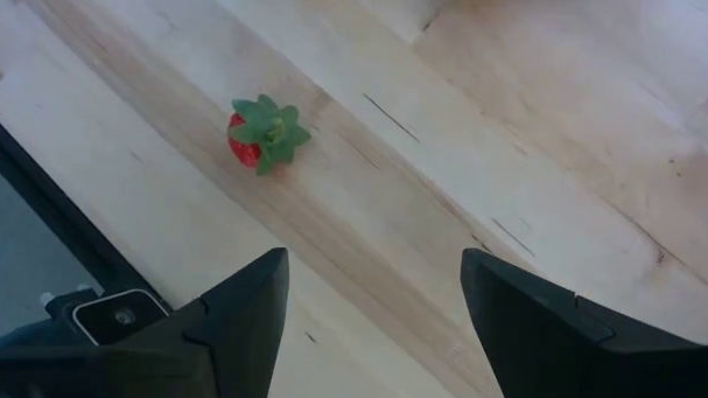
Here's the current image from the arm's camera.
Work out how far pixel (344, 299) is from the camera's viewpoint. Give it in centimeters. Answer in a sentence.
The camera is separated from pixel (344, 299) by 18.6 cm.
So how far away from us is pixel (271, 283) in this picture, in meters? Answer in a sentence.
In camera coordinates, pixel (271, 283) has a depth of 0.084 m.
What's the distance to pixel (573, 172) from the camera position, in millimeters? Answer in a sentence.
The camera is separated from pixel (573, 172) by 177 mm.
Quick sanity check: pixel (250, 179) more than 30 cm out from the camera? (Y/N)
N
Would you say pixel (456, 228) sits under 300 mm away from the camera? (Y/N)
Y
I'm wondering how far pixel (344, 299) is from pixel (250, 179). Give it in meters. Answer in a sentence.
The distance separating pixel (250, 179) and pixel (344, 299) is roughly 0.078 m.
